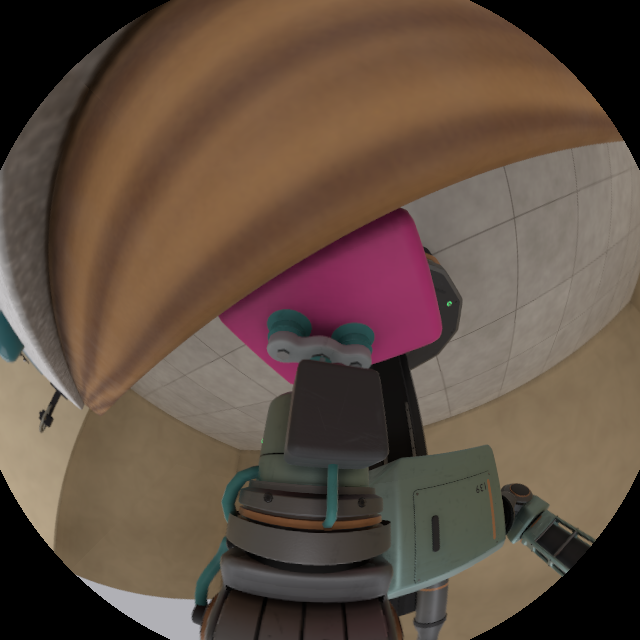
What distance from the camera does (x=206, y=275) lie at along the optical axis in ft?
0.255

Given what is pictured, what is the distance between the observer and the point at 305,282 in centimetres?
12.7

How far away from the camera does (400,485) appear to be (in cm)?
23.8

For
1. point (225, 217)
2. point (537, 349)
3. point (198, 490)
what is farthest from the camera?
point (198, 490)

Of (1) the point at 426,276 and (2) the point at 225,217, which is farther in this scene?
(1) the point at 426,276

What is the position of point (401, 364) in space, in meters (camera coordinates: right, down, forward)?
(0.283, 0.154, 0.691)

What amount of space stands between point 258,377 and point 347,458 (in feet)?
4.832

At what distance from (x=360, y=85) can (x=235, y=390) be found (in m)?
1.818

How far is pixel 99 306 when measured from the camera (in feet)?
0.305

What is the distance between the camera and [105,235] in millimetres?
61

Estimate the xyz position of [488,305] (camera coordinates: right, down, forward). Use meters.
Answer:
(0.909, -0.078, 0.896)

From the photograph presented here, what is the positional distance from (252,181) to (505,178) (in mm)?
1015

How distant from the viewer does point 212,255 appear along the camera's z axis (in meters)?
0.072

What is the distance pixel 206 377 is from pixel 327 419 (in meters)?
1.751

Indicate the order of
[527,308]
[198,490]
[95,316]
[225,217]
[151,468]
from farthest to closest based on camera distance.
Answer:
1. [198,490]
2. [151,468]
3. [527,308]
4. [95,316]
5. [225,217]

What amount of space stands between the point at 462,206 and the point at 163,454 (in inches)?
155.73

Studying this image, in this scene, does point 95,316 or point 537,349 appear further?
point 537,349

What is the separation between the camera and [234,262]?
0.074 metres

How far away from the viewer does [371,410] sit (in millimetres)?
65

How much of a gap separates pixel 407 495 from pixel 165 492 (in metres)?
3.519

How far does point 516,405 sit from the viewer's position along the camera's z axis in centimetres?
143.4

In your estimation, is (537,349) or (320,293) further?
(537,349)

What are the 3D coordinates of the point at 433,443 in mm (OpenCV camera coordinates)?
(1223, 1330, 1798)
